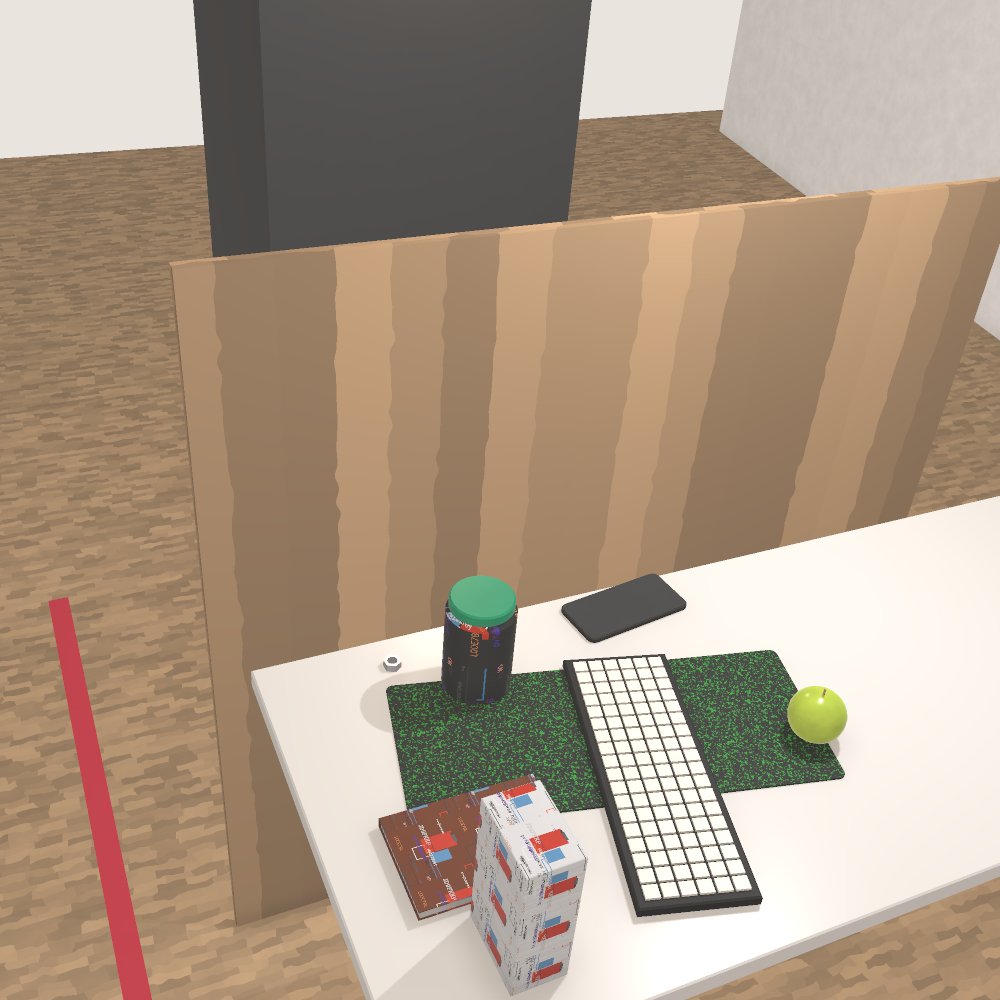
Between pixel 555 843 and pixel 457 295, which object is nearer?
pixel 555 843

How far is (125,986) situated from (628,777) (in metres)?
0.583

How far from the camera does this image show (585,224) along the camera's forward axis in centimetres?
152.5

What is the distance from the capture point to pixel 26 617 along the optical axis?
2653 mm

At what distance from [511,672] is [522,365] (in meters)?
0.451

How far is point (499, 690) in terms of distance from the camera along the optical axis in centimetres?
136.7

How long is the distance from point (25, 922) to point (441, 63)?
1.720 m

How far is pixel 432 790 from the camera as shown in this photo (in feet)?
4.150

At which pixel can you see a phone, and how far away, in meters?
(623,607), 1.529 meters

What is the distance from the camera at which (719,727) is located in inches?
54.04

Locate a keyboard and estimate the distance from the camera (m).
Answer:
(658, 788), 1.271 m

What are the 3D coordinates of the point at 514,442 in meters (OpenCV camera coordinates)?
(0.021, -0.083, 1.681)

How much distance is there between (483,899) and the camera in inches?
43.10

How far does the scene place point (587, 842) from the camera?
4.023 feet

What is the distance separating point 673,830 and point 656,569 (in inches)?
30.65

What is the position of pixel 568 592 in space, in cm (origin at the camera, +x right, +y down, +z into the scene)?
(11.2, 15.2, 190.8)

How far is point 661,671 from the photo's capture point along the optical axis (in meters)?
1.422

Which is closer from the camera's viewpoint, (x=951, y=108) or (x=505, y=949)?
(x=505, y=949)

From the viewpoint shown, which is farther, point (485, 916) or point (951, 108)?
point (951, 108)
